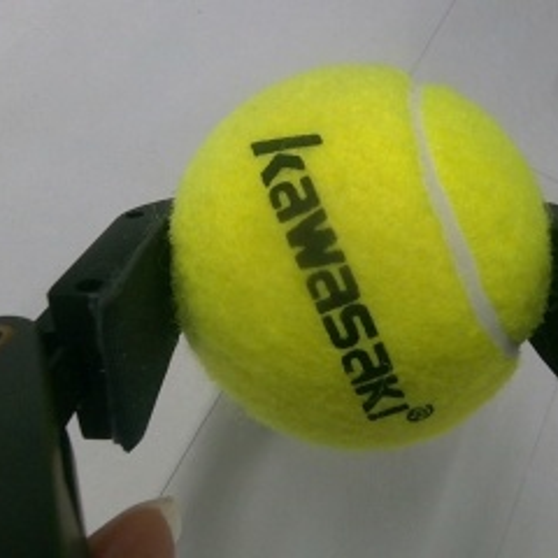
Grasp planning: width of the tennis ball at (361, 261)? 6.6 centimeters
